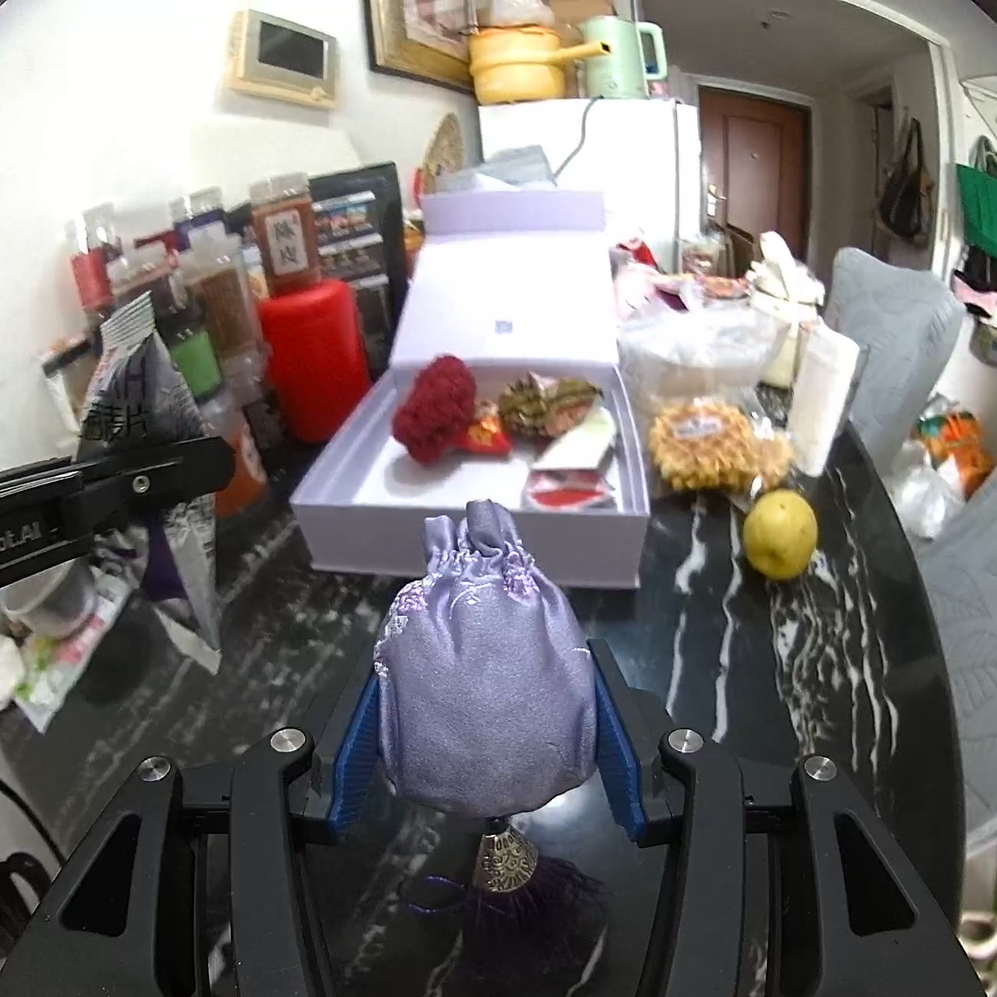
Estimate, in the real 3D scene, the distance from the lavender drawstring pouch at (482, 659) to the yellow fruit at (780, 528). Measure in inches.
About 9.5 inches.

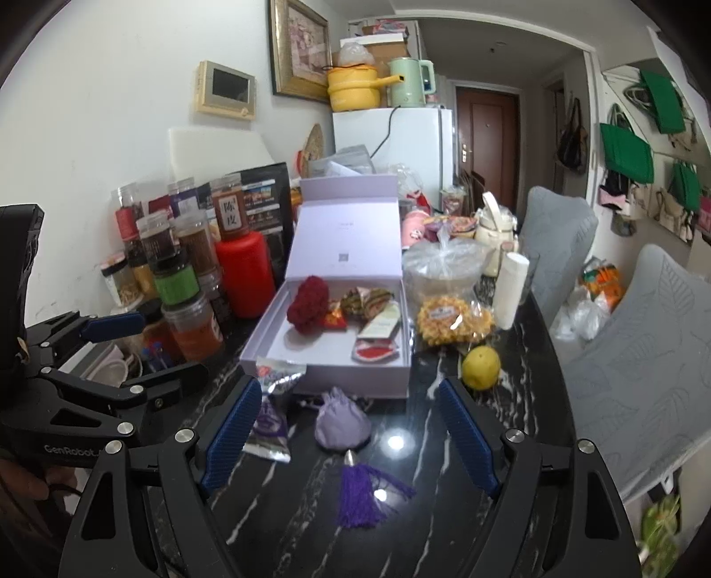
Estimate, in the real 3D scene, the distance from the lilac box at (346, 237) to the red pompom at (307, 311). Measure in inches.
About 7.9 inches.

